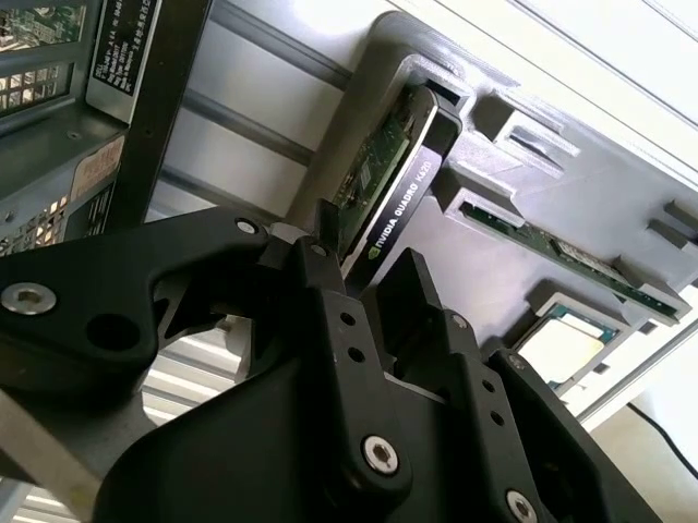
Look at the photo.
The depth of the spot at (87,281) is 0.07 m.
The spot at (448,464) appears at a camera distance of 0.08 m.
Of the spot at (348,424) and the spot at (634,183), the camera is closer to the spot at (348,424).
